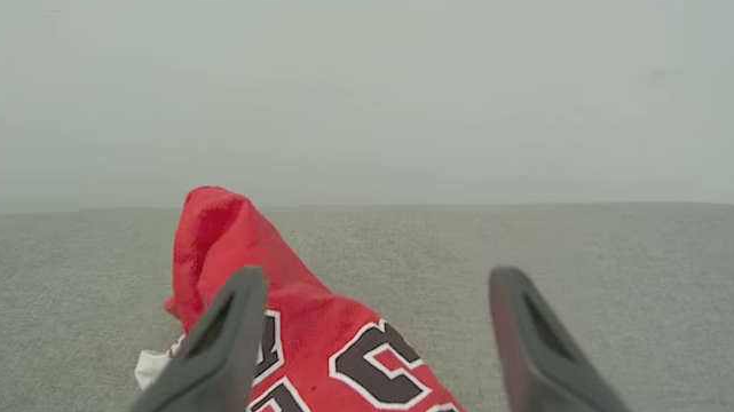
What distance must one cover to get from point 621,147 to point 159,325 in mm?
523

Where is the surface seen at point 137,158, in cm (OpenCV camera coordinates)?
(-27.6, -5.7, 68.0)

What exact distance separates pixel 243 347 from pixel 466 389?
232 millimetres

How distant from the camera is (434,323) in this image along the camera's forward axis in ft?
1.122

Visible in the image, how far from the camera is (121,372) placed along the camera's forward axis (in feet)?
1.050

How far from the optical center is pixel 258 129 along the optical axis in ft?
2.140

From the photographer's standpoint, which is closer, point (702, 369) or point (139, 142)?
point (702, 369)

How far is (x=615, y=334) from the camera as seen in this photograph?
330 mm

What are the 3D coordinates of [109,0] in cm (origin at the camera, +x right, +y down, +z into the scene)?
(-26.9, -21.5, 60.0)

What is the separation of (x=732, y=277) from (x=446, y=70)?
0.342 m

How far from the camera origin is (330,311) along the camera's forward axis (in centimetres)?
24.4

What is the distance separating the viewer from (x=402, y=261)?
0.410 metres

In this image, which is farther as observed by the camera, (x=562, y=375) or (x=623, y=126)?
(x=623, y=126)

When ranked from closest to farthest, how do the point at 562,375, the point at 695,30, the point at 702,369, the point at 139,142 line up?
the point at 562,375
the point at 702,369
the point at 695,30
the point at 139,142

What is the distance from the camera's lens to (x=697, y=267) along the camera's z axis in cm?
39.5

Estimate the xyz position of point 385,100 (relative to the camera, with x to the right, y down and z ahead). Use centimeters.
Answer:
(2.0, -11.6, 62.6)

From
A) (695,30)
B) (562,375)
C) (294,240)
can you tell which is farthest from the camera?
(695,30)

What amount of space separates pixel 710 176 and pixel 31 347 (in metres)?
0.688

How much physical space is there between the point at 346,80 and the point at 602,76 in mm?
272

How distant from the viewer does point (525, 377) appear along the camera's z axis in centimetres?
8.3

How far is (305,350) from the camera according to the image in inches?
9.04

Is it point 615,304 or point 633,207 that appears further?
point 633,207

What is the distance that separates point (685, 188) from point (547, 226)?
11.77 inches
